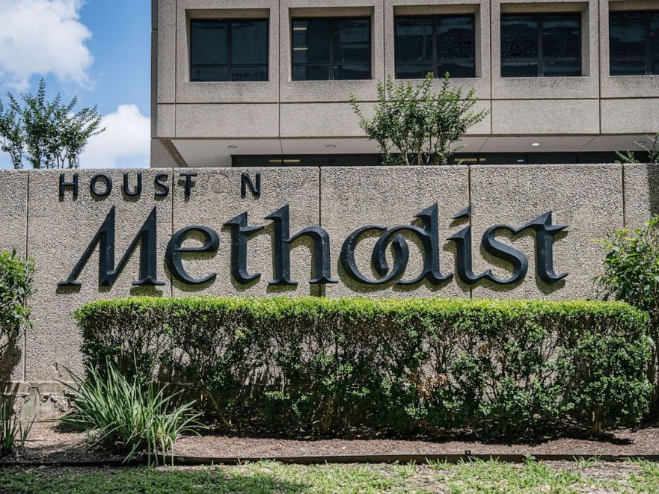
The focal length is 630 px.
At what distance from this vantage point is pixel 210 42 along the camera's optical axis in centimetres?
1661

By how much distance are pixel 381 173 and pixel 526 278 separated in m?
2.23

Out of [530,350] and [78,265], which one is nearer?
[530,350]

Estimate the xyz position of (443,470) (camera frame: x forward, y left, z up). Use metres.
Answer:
(5.69, -1.03, -2.02)

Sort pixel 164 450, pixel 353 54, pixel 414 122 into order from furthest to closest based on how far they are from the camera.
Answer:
pixel 353 54 → pixel 414 122 → pixel 164 450

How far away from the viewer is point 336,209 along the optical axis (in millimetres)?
7949

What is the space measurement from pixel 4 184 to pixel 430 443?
6.12 metres

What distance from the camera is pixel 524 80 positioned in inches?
624

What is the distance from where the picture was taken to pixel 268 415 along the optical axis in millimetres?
6553

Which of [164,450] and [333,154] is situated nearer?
[164,450]

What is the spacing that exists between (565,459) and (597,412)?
72 centimetres

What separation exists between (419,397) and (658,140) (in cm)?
1272

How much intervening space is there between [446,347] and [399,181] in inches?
94.6

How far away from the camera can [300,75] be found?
16.5 metres

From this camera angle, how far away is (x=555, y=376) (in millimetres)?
6420

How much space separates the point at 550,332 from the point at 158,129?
12.1m

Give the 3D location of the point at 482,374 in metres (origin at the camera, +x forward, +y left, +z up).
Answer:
(6.37, -1.55, -1.29)

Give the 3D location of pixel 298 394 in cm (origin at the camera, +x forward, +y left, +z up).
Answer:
(651, 32, -152)

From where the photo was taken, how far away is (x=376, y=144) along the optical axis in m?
16.2

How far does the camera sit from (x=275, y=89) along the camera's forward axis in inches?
629

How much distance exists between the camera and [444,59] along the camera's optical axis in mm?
16488

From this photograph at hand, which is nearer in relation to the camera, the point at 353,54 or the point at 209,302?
the point at 209,302

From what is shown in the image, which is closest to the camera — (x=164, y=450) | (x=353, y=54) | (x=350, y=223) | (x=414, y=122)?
(x=164, y=450)
